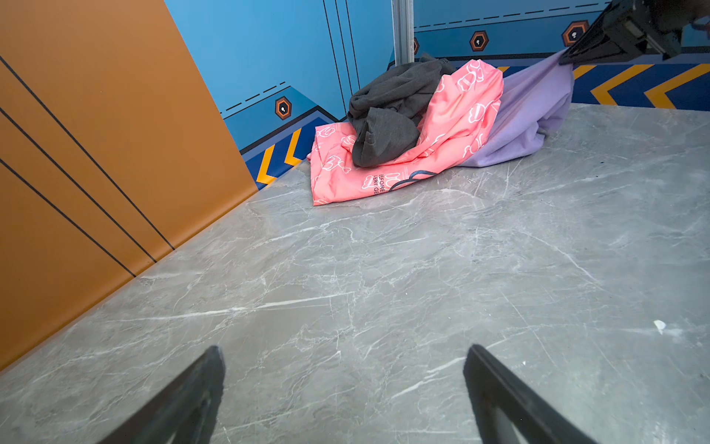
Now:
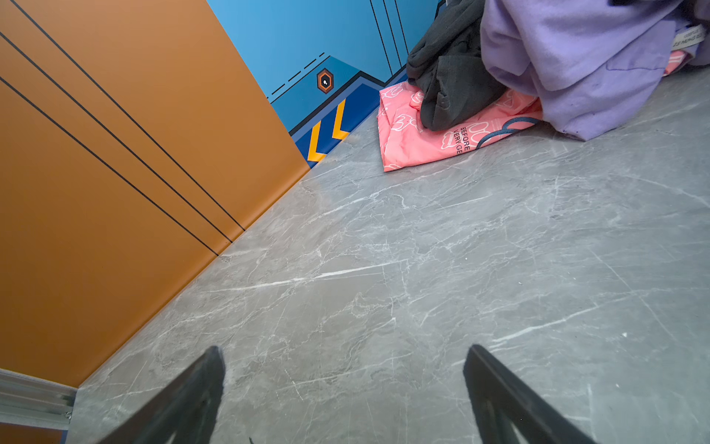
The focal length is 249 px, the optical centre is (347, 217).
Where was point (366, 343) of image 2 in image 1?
[310, 379]
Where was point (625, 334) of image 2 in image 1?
[524, 362]
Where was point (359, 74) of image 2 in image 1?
[316, 108]
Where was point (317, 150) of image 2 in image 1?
[268, 173]
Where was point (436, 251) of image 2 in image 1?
[380, 285]
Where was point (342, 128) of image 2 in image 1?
[295, 155]
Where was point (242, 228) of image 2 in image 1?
[171, 246]
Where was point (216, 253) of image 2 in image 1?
[134, 274]
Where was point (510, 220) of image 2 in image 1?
[442, 261]
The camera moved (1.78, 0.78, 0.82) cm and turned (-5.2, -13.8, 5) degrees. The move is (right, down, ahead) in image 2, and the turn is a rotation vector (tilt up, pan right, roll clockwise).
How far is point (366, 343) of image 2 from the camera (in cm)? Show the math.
Match in image 1: (310, 379)
Lens distortion: small, but non-square pixels can throw off triangulation
Depth by eye ≈ 26.1 cm
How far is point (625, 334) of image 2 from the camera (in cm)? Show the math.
Match in image 1: (524, 362)
Lens distortion: small, but non-square pixels can throw off triangulation
Depth by eye ≈ 18.4 cm
